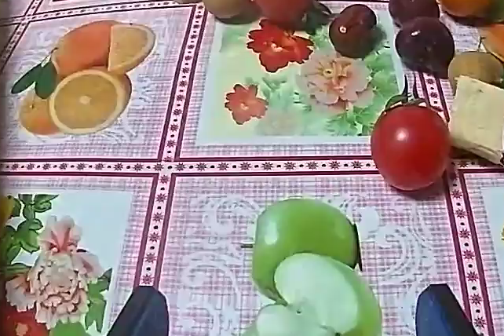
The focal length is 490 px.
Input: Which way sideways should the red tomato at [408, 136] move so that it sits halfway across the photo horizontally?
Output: left
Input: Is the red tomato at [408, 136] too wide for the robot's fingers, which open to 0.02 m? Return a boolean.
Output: true
